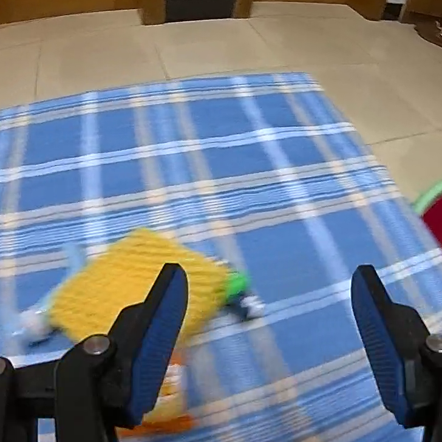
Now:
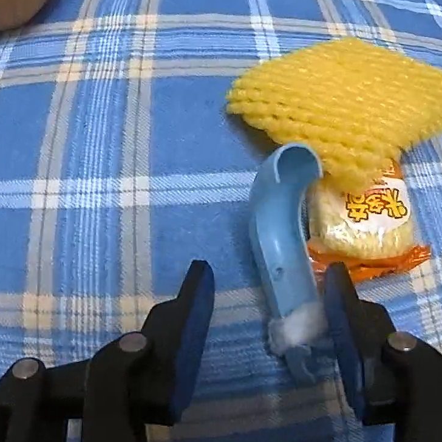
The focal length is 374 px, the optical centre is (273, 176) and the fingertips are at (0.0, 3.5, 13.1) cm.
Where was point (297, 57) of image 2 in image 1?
[92, 268]
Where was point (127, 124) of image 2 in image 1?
[0, 316]
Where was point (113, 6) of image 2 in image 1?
out of view
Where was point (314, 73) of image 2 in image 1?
[102, 282]
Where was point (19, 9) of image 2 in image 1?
out of view
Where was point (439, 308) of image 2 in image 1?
[236, 434]
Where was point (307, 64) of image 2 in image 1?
[98, 274]
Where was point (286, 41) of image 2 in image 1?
[111, 223]
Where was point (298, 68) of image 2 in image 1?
[92, 278]
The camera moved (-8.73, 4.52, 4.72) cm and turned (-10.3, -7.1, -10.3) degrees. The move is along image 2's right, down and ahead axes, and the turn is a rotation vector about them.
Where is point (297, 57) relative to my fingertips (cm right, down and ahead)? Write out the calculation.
Match in image 1: (92, 268)
Lens distortion: too large to triangulate
Depth: about 15.9 cm
Right of the camera = (x - centre x) * depth / focal length = (297 - 273) * 15.9 / 374 = 1.0 cm
Down from the camera = (y - centre y) * depth / focal length = (57 - 176) * 15.9 / 374 = -5.1 cm
Offset = (right, down, depth) - fingertips = (1.0, -5.1, 15.9) - (0.0, 3.5, 13.1) = (1.0, -8.6, 2.8) cm
Between the fingers? no
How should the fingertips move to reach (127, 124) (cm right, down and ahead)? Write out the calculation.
Match in image 1: (0, 316)
Lens distortion: too large to triangulate
Depth: about 15.1 cm
Right of the camera: about -6.3 cm
Down from the camera: about -2.2 cm
Offset = (right, down, depth) - fingertips = (-6.3, -2.2, 15.1) - (0.0, 3.5, 13.1) = (-6.3, -5.7, 2.0) cm
Between the fingers? no
